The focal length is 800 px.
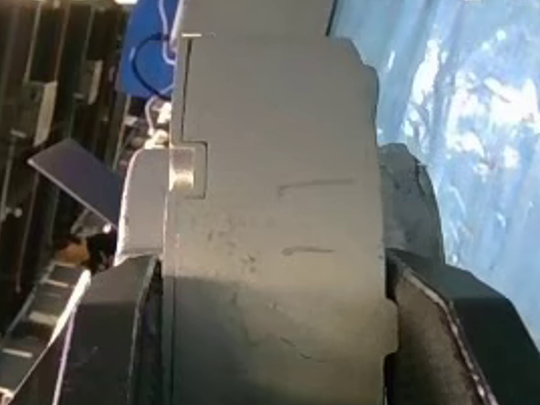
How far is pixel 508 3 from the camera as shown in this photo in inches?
15.15

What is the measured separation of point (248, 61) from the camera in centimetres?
10.6

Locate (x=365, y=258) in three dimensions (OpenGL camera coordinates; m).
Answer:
(0.010, -0.006, -0.089)

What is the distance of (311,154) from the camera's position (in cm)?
9.6

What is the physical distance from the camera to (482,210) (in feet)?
1.17

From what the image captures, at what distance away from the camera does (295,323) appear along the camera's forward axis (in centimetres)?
8.7

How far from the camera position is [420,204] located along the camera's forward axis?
0.11 metres

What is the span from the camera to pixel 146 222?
10.6cm

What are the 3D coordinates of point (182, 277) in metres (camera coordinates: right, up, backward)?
(-0.010, -0.008, -0.088)

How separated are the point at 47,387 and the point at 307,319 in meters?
0.03

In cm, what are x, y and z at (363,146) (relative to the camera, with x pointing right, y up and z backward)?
(1.1, 0.7, -9.8)

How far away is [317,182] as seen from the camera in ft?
0.31

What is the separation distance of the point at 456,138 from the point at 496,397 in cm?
34.9

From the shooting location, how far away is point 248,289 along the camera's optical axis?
88 mm
